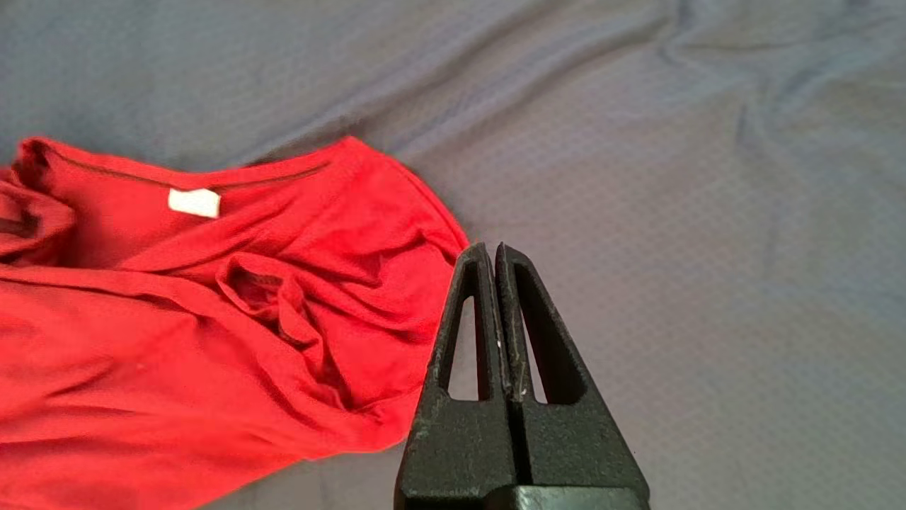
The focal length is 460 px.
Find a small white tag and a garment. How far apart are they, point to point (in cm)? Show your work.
Small white tag: at (196, 202), depth: about 24.8 cm
Garment: at (215, 341), depth: about 24.5 cm
Offset in the image plane: about 7.6 cm
Depth offset = 24.8 - 24.5 = 0.3 cm
Straight-line distance = sqrt(offset in the image plane^2 + depth offset^2) = sqrt(7.6^2 + 0.3^2) = 7.6 cm
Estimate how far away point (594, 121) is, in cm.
29.6
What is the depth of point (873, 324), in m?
0.283
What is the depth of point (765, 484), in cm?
29.0
